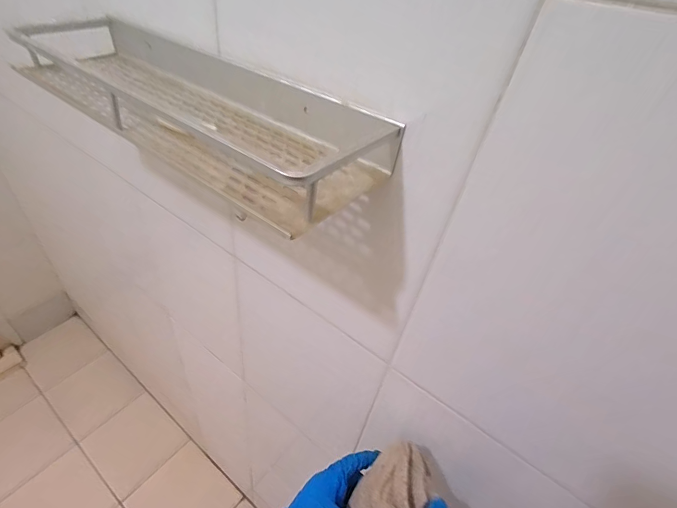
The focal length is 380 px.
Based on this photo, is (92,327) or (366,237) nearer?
(366,237)

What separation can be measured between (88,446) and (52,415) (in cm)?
26.3

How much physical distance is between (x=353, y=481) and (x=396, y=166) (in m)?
0.32

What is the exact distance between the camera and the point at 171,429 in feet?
4.88

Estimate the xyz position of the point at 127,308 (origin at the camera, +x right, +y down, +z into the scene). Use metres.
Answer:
(-1.111, 0.284, 1.872)

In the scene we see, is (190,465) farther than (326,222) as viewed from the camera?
Yes

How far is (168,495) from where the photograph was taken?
53.92 inches

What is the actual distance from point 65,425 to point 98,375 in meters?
0.26

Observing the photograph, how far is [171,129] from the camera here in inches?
12.30

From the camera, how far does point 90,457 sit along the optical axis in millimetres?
1375

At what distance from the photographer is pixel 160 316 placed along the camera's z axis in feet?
6.04

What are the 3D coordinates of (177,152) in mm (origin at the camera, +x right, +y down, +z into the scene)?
(-125, -79, 288)

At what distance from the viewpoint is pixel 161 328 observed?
1.77 metres

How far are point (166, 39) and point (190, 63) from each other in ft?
0.12

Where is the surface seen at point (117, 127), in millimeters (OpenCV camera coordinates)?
(-183, -105, 304)

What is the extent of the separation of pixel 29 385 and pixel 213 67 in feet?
6.33

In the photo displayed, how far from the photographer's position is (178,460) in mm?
1420

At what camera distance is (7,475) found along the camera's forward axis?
1267 millimetres

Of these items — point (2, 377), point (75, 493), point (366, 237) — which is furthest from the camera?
point (2, 377)

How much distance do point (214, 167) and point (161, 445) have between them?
5.161 feet

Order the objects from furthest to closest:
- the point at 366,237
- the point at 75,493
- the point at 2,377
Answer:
1. the point at 2,377
2. the point at 75,493
3. the point at 366,237

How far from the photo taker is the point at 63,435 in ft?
4.70
